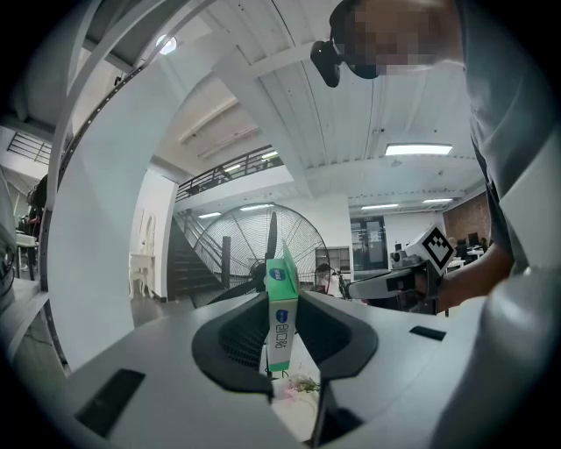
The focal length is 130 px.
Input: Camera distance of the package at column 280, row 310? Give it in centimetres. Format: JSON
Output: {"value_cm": 9.1}
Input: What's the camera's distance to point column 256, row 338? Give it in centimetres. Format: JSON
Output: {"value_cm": 7.9}
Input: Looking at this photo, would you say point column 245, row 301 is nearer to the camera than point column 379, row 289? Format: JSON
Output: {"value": true}
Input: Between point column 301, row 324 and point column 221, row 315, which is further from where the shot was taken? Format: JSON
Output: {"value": "point column 301, row 324"}
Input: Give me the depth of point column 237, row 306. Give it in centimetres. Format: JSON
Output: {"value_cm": 7.6}
